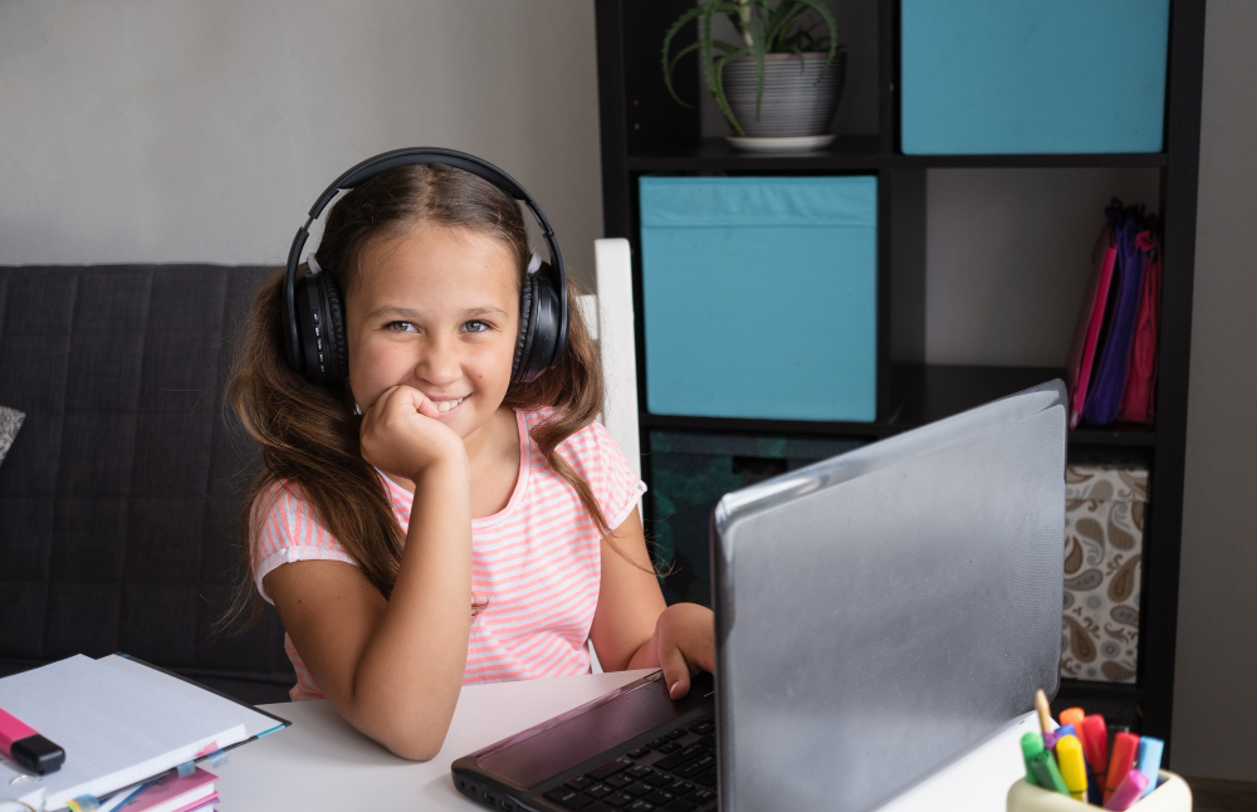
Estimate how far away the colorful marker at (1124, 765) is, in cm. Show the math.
Opposite edges: (1125, 731), (1108, 807)
Real span parallel to the image plane ≈ 3.6 cm
Apparent span = √((1125 − 1108)² + (807 − 731)²) = 78 px
Focal length ≈ 1190 px
Distance from the camera = focal length × real span / apparent span = 1190 × 3.6 / 78 = 54.9 cm
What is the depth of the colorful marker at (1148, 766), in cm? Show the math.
Opposite edges: (1152, 737), (1142, 797)
Real span parallel to the image plane ≈ 2.8 cm
Apparent span = √((1152 − 1142)² + (797 − 737)²) = 61 px
Distance from the camera = focal length × real span / apparent span = 1190 × 2.8 / 61 = 54.6 cm
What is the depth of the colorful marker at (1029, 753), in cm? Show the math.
Opposite edges: (1030, 732), (1038, 785)
Real span parallel to the image plane ≈ 2.5 cm
Apparent span = √((1038 − 1030)² + (785 − 732)²) = 54 px
Distance from the camera = focal length × real span / apparent span = 1190 × 2.5 / 54 = 55.1 cm
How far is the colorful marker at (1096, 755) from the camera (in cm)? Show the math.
Opposite edges: (1093, 713), (1101, 786)
Real span parallel to the image plane ≈ 3.5 cm
Apparent span = √((1101 − 1093)² + (786 − 713)²) = 73 px
Distance from the camera = focal length × real span / apparent span = 1190 × 3.5 / 73 = 57.1 cm
